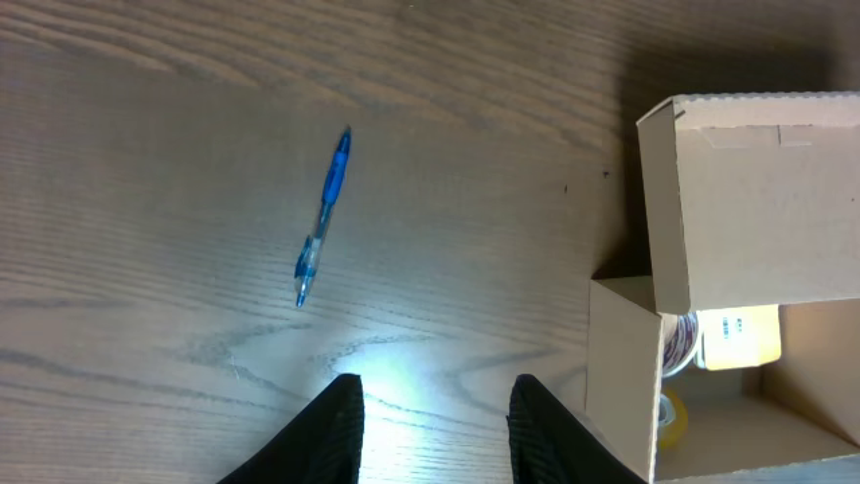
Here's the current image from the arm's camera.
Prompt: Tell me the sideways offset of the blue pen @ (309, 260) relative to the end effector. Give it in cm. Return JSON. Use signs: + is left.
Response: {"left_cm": 9.8}

